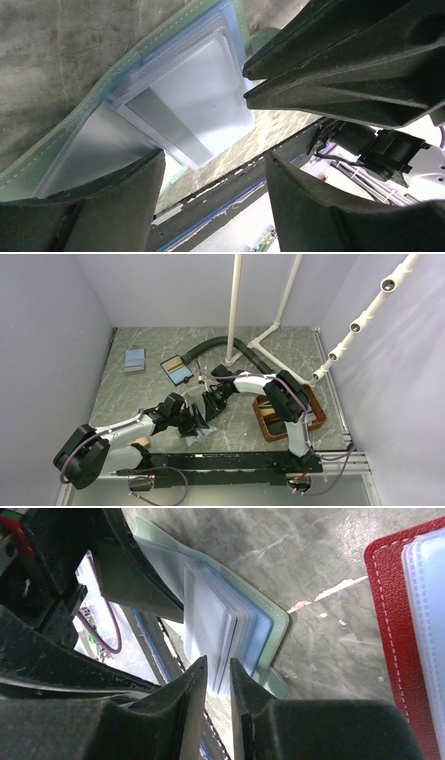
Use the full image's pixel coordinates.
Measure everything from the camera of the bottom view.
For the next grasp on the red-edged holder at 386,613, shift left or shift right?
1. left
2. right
2.
